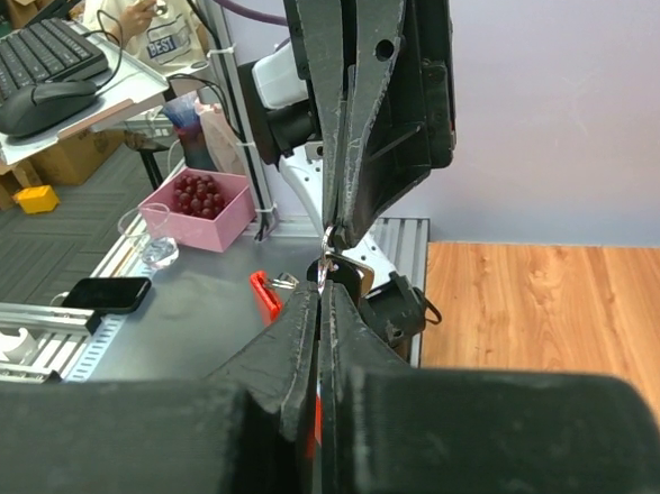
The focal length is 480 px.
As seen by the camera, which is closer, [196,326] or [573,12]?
[573,12]

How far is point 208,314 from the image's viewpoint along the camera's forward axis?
0.76 m

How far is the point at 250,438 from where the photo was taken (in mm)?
39

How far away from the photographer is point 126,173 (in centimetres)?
286.3

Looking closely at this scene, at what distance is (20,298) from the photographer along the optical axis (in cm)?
212.5

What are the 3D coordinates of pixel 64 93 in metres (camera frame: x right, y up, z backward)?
(-0.271, 0.157, -0.481)

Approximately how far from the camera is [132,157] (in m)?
3.01

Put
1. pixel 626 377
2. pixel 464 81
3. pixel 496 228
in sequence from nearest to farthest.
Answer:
pixel 626 377 < pixel 464 81 < pixel 496 228

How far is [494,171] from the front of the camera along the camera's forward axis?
0.77m

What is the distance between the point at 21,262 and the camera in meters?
2.33

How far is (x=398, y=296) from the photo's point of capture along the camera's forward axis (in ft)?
1.79

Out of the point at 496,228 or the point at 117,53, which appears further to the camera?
the point at 496,228

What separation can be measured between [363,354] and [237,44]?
701 millimetres

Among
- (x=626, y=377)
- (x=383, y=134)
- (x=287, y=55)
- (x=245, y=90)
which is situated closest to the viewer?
(x=383, y=134)

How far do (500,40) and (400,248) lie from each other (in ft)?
1.13

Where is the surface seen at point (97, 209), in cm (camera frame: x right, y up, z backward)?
(-127.3, 20.7, -259.7)

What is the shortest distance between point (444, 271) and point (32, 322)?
0.67 m

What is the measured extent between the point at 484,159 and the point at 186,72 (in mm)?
477

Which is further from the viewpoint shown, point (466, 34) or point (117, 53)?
point (466, 34)

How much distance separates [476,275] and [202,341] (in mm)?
429

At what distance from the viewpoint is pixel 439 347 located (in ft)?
2.17

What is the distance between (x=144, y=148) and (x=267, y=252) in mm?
974

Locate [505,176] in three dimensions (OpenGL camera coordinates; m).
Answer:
(0.280, 0.113, -0.773)
